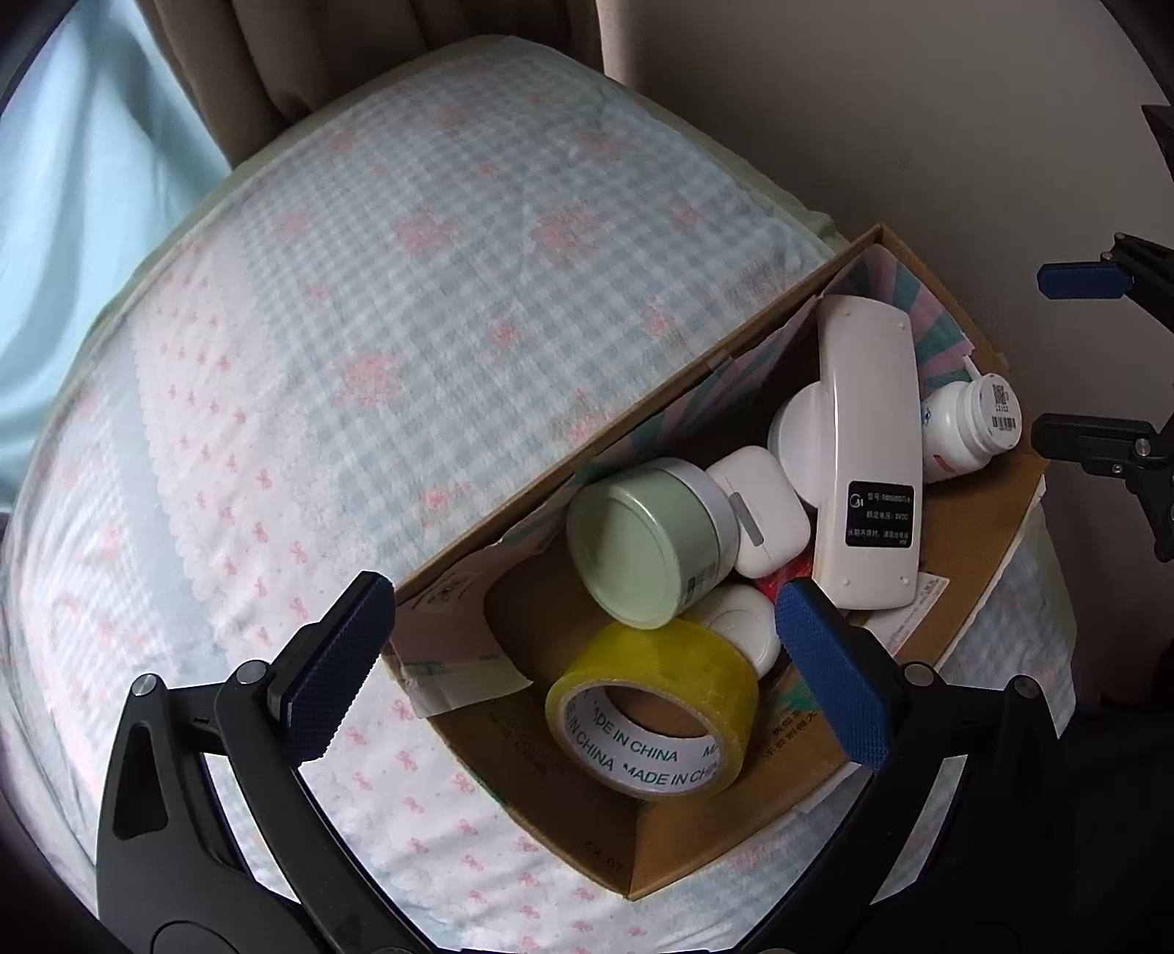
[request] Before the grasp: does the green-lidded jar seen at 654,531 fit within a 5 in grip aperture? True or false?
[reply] True.
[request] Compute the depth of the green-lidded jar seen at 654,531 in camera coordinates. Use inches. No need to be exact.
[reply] 7
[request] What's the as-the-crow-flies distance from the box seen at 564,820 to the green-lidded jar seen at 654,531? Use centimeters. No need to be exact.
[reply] 13
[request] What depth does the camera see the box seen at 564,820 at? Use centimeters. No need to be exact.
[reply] 15
